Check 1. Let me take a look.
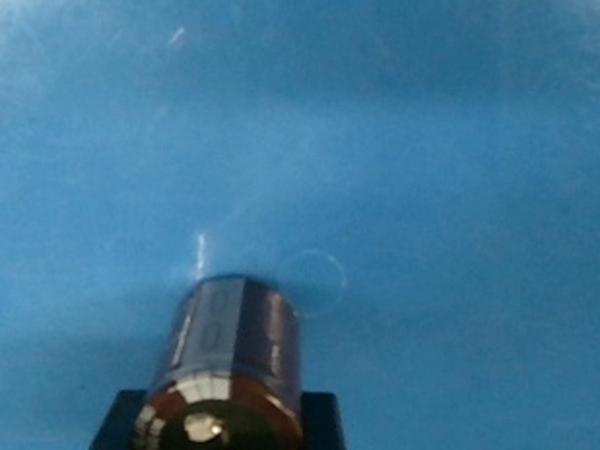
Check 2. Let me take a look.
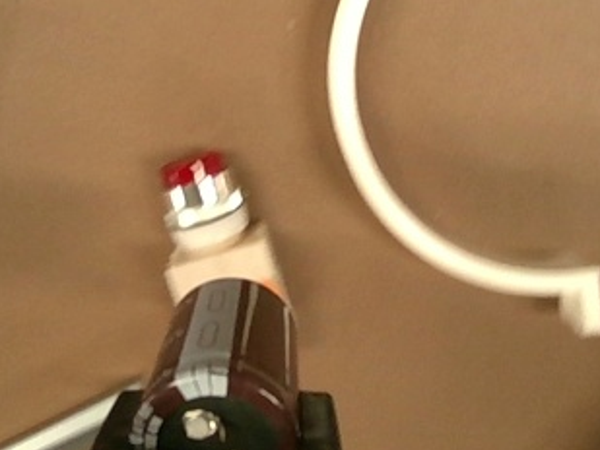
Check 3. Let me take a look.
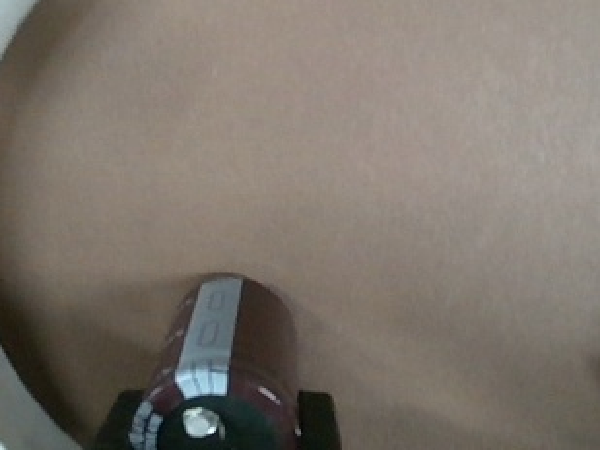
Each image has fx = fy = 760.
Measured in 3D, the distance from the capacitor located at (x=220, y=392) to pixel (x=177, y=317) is 34mm.
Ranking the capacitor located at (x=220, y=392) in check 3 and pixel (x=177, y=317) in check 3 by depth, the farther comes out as pixel (x=177, y=317) in check 3.
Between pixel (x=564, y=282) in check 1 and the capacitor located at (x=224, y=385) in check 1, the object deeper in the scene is pixel (x=564, y=282) in check 1.
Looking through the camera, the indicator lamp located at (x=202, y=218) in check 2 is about 270mm away.
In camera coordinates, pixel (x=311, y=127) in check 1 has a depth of 165mm.
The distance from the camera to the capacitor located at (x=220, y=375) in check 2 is 129mm.
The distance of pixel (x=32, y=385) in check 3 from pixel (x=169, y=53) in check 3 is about 83mm.
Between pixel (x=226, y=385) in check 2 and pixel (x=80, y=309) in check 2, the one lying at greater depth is pixel (x=80, y=309) in check 2.
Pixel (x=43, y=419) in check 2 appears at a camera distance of 317mm.
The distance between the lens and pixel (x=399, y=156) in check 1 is 169mm.
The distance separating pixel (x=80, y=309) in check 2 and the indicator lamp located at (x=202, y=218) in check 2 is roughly 74mm.
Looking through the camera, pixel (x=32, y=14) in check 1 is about 154mm away.
